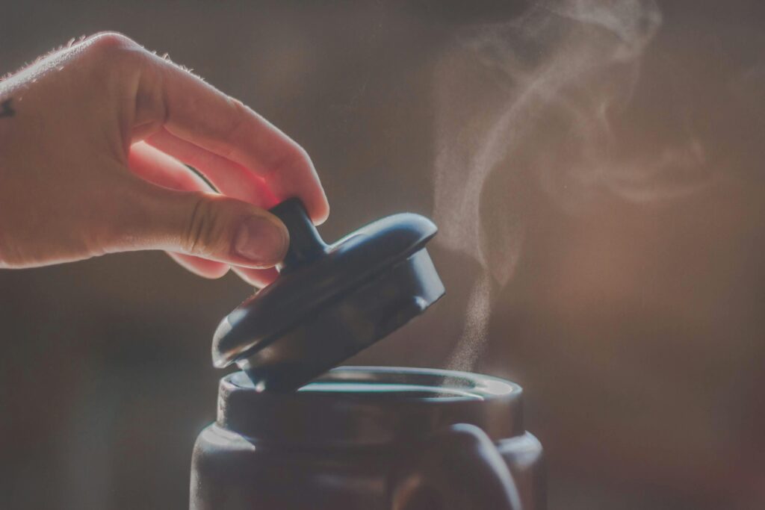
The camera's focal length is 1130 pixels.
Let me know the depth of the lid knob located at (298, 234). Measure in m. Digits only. 0.461
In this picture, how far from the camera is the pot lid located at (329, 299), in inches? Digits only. 16.1
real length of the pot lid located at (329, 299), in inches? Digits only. 3.7
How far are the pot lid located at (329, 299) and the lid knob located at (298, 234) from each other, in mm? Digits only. 59
